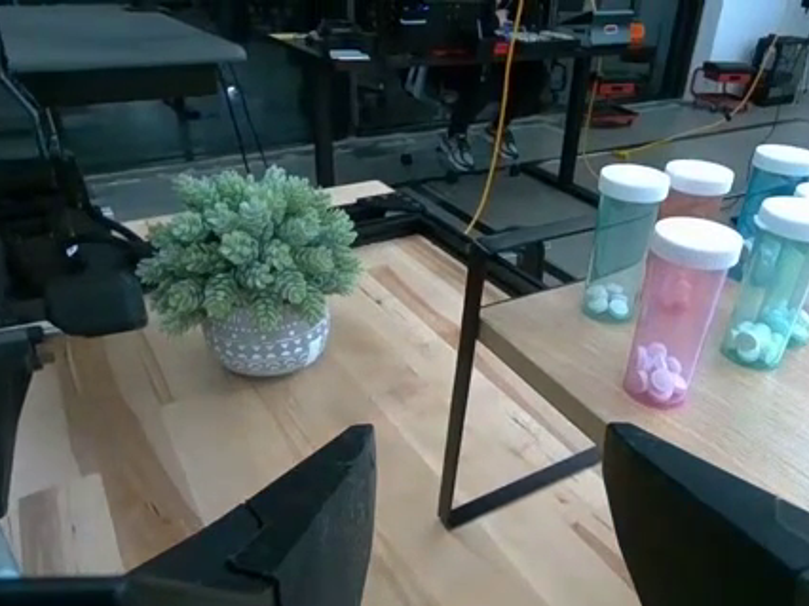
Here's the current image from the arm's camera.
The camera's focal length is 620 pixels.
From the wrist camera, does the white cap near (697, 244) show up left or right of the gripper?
right
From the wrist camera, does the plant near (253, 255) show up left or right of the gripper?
left
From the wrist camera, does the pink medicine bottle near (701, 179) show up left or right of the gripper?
right
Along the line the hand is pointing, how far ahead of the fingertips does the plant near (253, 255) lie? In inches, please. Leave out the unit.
11.3
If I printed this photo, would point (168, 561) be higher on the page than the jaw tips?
no
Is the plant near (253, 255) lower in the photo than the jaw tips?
no
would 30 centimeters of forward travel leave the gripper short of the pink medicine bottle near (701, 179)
no
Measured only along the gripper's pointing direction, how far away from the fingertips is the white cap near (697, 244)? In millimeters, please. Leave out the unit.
84
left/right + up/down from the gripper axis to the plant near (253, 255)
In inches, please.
left 5.1 and down 1.2
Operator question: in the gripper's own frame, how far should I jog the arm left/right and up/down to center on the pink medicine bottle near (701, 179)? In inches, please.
right 3.6 and up 1.2
